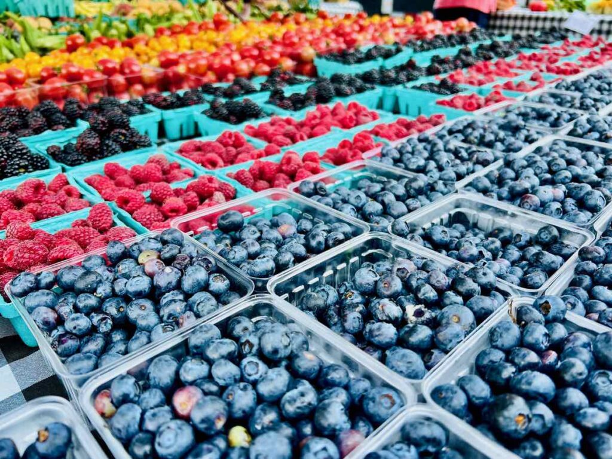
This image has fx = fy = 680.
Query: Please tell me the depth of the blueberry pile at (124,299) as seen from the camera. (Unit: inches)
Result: ~15.0 in.
